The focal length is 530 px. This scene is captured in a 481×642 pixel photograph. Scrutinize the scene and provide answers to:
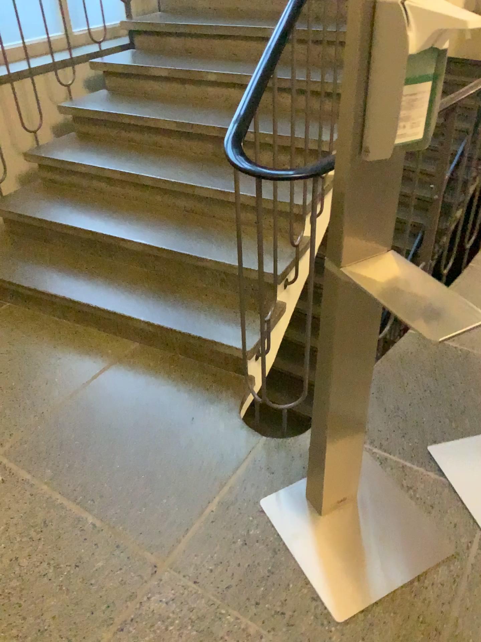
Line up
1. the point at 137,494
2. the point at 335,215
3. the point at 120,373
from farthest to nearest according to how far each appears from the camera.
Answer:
1. the point at 120,373
2. the point at 137,494
3. the point at 335,215

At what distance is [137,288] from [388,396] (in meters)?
1.12

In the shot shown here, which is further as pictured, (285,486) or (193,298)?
(193,298)

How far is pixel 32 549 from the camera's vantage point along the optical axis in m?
1.49

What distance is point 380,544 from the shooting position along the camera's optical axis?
146 cm

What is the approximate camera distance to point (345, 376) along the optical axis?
50.1 inches

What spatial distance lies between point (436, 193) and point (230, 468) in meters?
1.25

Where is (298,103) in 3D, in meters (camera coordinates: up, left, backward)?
(0.99, -0.28, -2.50)

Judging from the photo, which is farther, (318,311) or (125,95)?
(125,95)

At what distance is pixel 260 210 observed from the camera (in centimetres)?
235

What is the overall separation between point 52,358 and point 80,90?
199cm

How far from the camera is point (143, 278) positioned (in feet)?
7.67

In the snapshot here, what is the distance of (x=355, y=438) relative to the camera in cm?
147

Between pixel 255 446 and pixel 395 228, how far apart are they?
1.02 meters

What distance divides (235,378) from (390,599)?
0.94 m

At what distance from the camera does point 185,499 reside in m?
1.60

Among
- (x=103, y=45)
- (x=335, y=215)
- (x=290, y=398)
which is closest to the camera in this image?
(x=335, y=215)

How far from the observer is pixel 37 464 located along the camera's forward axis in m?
1.73

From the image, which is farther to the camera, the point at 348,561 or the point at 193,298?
the point at 193,298

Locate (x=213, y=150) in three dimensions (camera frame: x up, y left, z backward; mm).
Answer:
(818, 132, -2658)

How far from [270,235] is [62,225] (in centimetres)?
101

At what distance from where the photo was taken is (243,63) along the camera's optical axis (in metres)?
2.80

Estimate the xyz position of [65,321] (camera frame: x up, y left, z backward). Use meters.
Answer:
(-0.03, 0.78, -2.36)
